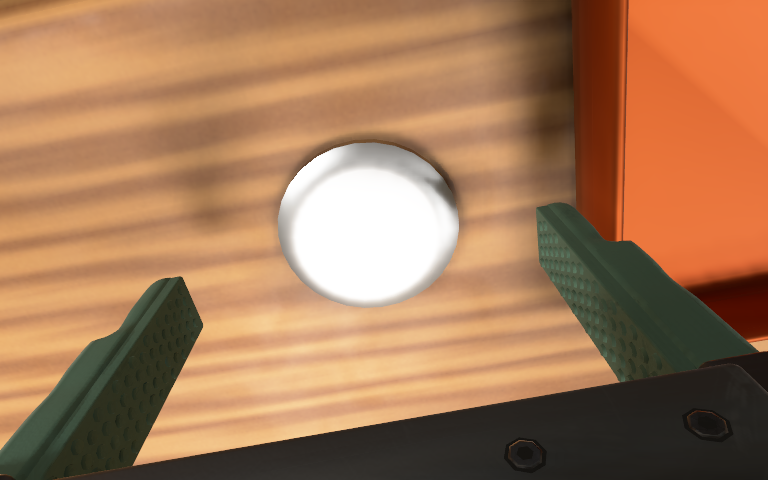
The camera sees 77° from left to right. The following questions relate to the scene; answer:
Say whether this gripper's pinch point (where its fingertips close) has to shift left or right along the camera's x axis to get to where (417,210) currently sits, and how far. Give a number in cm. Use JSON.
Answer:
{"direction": "right", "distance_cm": 1.9}

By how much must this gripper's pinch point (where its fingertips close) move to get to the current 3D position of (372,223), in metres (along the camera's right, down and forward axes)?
(0.003, -0.015, 0.020)

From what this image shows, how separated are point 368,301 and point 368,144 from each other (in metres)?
0.06

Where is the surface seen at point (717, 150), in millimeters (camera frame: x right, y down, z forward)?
(117, -31, 169)

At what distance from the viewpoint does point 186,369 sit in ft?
0.68

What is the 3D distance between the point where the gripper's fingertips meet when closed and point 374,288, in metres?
0.03

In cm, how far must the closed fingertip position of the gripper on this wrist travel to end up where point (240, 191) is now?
5.5

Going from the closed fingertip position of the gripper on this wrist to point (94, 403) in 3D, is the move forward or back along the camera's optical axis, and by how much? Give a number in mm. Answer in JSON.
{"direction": "back", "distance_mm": 50}

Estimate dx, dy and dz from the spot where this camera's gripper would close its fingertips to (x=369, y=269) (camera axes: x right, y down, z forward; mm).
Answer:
(2, 2, 28)

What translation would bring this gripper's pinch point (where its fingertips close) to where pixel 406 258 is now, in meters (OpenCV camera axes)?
(0.015, -0.002, 0.026)

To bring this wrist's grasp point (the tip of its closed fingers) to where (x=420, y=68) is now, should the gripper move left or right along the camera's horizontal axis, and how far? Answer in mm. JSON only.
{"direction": "right", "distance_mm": 19}

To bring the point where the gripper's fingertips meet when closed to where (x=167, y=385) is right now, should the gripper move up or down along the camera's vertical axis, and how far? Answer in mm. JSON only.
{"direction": "down", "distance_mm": 30}

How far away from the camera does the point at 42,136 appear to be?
0.16 metres

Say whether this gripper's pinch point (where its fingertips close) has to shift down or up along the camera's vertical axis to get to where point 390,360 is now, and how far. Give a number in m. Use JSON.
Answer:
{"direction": "down", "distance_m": 0.043}

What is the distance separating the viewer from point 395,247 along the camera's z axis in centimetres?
17.6

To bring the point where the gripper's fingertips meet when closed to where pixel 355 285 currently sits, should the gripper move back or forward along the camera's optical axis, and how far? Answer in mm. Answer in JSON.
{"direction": "forward", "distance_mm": 31}

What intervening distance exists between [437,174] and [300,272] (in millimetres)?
63

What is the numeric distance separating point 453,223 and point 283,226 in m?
0.06

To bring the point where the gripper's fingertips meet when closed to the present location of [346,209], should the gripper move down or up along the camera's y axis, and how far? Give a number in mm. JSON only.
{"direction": "up", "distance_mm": 20}

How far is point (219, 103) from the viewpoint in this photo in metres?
0.16
